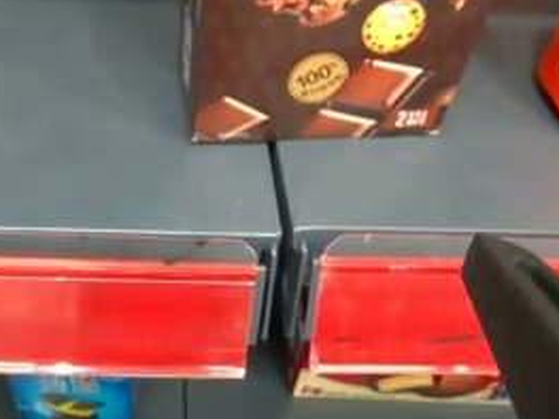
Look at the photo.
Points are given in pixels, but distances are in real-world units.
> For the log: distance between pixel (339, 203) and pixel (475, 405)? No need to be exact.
50cm
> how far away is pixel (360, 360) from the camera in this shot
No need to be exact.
24cm
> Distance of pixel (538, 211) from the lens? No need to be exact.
25cm
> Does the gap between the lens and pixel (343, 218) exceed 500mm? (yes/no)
no
